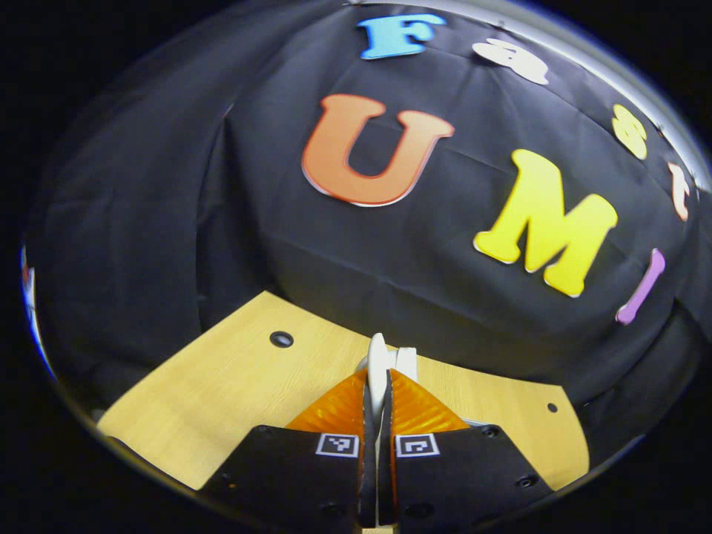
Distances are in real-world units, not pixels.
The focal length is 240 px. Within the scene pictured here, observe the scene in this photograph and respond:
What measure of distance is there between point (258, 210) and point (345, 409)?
1.807ft

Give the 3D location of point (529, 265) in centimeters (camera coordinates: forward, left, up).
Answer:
(41.9, -37.5, 0.5)

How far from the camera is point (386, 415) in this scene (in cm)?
8.3

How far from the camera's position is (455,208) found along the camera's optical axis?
0.436 metres

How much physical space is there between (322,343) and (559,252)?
0.590 metres

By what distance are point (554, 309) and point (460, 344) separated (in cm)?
26.7

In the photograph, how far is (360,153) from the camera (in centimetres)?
45.0

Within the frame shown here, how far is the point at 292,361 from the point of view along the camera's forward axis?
1.380 feet

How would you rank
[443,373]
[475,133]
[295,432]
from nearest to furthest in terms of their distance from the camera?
[295,432] → [475,133] → [443,373]

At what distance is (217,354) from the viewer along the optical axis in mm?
359

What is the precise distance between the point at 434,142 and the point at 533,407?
32.42 inches

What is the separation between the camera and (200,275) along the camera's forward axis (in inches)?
24.20

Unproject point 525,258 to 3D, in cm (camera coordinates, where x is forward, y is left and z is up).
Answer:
(41.8, -36.2, 2.3)

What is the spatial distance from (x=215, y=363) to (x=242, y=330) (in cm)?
11.7

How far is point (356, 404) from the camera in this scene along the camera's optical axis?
9.3cm

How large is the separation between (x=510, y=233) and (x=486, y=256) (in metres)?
0.079

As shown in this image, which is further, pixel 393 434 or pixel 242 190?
pixel 242 190

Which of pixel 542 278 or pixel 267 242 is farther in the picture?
pixel 267 242

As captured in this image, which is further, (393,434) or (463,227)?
(463,227)

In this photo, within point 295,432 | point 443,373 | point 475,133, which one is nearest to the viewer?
point 295,432

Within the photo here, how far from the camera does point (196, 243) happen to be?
569 mm

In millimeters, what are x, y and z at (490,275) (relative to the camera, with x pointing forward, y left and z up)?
(451, -287, -20)

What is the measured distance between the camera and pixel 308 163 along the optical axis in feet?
1.578
